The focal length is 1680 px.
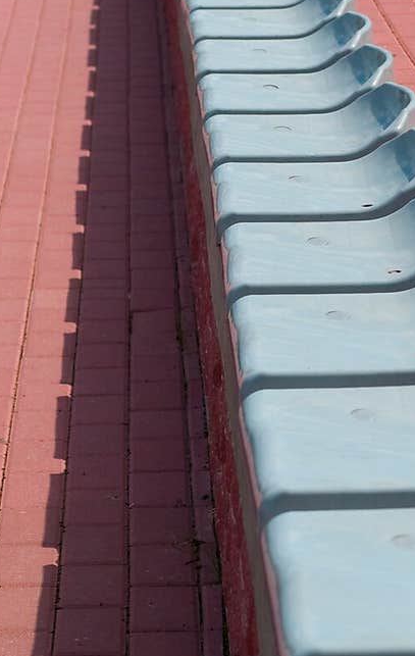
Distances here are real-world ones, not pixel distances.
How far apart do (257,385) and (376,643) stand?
36.7 inches

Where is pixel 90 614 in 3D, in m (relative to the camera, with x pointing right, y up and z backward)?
(-0.27, -0.65, -3.83)

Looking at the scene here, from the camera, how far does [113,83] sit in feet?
26.6

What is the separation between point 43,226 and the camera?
620cm

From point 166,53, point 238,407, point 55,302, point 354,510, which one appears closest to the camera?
point 354,510

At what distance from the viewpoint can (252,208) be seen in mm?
4067

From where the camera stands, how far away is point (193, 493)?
4.32m

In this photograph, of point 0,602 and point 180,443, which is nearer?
point 0,602

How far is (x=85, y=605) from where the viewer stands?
3.87 metres

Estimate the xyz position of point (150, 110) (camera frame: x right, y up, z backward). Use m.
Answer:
(-0.26, 0.99, -7.70)

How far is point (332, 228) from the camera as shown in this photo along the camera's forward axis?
4008 mm

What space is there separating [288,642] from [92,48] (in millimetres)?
6725

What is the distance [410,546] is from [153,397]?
2.37 meters

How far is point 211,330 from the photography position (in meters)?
4.68

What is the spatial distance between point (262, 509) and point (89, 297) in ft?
9.78

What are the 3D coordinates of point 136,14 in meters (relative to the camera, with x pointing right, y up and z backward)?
(-0.40, 1.74, -9.41)

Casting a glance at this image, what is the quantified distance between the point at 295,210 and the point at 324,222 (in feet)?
0.30

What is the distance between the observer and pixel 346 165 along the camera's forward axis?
4.48 m

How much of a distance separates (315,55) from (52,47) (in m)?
3.25

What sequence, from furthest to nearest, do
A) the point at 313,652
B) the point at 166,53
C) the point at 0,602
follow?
the point at 166,53 → the point at 0,602 → the point at 313,652

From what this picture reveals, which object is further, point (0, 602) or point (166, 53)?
point (166, 53)

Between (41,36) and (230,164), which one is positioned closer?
(230,164)

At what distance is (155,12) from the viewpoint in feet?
31.1
